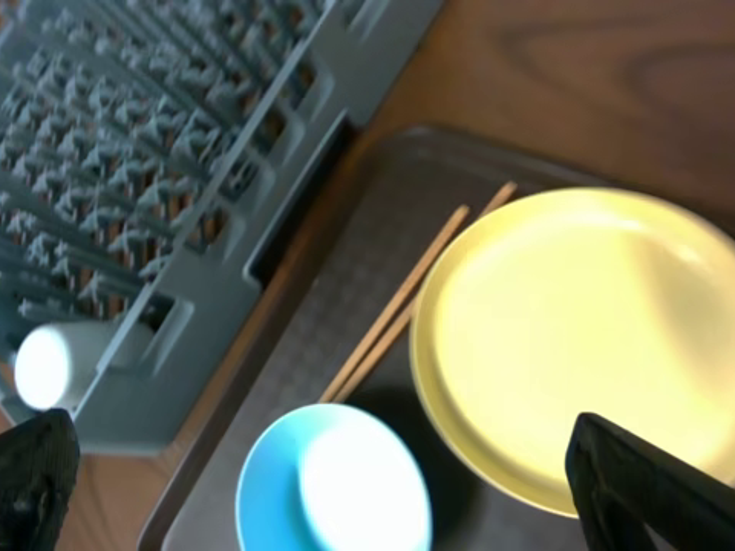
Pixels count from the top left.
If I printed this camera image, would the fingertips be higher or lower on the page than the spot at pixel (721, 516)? higher
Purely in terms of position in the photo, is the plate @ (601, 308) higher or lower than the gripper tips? higher
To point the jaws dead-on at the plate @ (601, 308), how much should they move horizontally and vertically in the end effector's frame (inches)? 6.6 inches to the right and 2.7 inches down
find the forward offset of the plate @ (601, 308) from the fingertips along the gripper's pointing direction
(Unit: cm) about 18.8 centimeters
